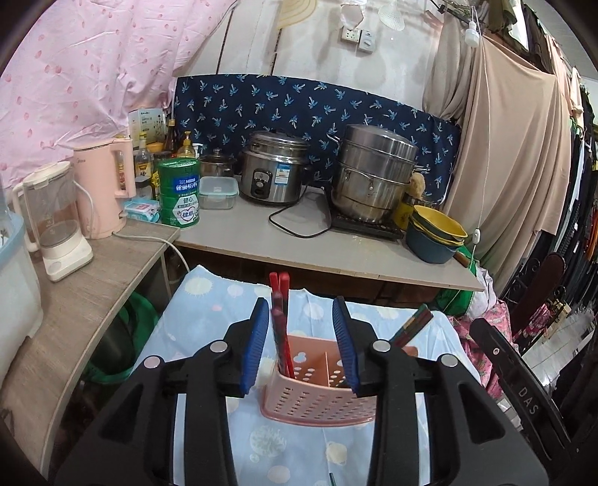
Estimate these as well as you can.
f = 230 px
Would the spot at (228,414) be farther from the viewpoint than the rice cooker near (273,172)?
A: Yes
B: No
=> B
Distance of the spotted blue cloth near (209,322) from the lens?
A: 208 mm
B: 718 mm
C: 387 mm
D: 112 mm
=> C
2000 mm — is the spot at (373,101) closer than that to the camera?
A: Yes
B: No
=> A
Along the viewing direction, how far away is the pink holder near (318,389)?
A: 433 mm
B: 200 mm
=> B
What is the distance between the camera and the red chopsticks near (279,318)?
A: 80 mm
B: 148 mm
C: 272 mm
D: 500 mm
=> B
